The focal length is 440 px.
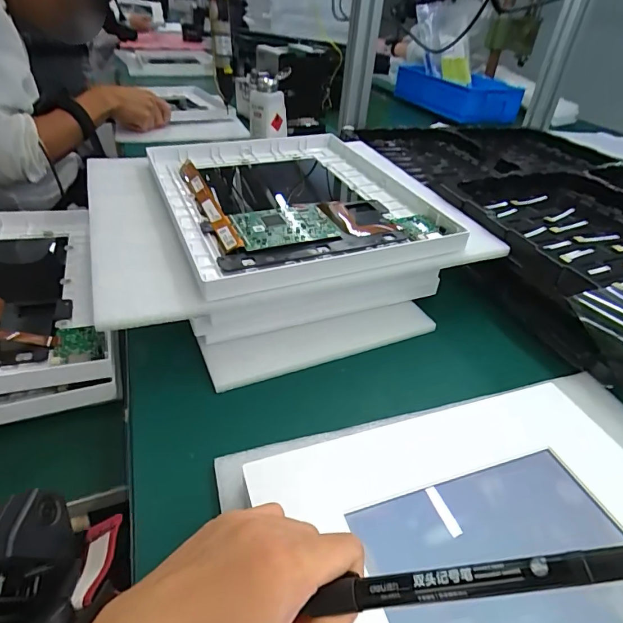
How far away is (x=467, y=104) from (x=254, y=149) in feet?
2.614

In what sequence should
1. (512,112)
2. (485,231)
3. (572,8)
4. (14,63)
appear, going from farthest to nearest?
1. (512,112)
2. (572,8)
3. (14,63)
4. (485,231)

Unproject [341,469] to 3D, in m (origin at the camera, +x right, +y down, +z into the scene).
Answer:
(0.018, 0.098, 0.274)

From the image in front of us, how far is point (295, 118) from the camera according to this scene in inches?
39.98

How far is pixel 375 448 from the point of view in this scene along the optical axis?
28.7cm

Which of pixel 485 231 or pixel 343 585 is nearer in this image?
pixel 343 585

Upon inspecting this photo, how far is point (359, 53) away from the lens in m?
0.802

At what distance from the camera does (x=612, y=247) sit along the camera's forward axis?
483mm

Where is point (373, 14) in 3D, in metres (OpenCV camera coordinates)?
(0.109, -0.519, 0.770)

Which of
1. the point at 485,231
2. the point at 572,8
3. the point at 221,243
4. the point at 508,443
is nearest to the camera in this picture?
the point at 508,443

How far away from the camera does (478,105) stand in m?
1.138

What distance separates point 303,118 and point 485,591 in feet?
3.245

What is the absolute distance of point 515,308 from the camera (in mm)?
462

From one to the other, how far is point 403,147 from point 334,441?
0.687 m

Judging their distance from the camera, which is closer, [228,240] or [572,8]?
[228,240]

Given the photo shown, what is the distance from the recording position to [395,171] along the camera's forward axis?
1.816 ft

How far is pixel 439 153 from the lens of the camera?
82.1cm

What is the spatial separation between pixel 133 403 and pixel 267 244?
0.566 feet

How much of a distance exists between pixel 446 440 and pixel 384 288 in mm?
170

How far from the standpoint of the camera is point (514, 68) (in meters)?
1.291

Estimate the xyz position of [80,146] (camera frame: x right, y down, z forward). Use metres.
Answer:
(-0.422, -0.301, 0.802)

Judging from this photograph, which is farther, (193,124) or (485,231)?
(193,124)

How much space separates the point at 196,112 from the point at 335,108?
0.338m
